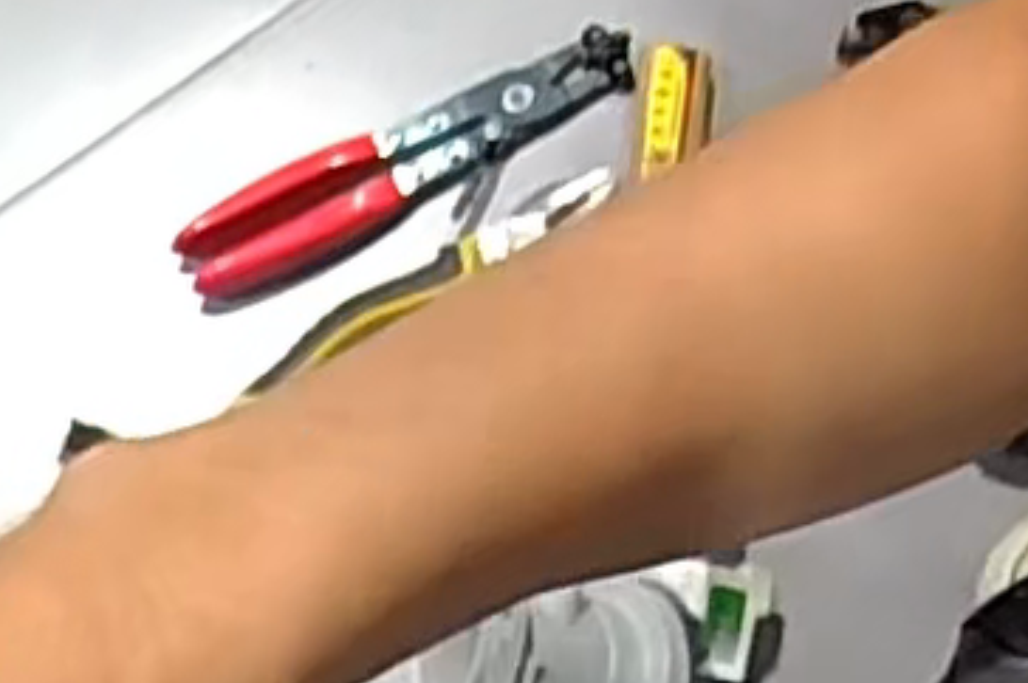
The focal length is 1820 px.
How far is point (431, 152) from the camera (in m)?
0.791
